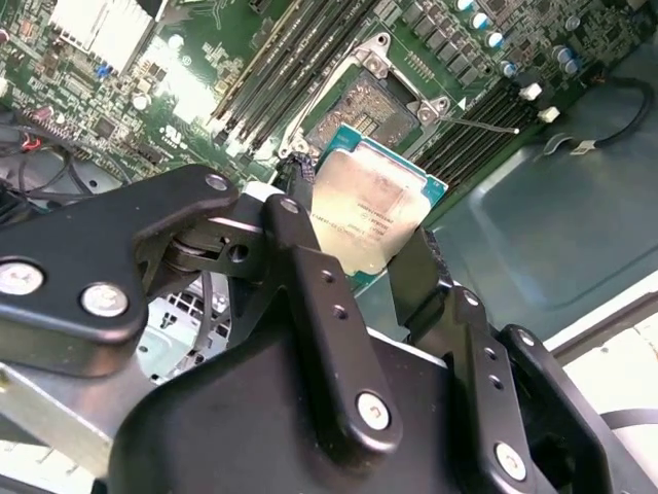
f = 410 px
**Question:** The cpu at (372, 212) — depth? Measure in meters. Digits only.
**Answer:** 0.150

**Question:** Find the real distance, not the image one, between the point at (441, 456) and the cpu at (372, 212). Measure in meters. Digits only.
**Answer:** 0.092

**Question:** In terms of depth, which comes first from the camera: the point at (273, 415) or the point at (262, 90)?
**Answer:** point at (273, 415)

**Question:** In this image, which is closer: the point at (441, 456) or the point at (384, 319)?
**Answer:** point at (441, 456)

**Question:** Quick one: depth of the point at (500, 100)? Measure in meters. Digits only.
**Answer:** 0.262

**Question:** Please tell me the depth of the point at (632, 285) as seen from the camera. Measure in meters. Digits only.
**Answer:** 0.157

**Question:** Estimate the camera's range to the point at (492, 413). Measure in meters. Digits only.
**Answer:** 0.078

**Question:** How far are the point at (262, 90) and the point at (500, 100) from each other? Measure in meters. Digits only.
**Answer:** 0.153

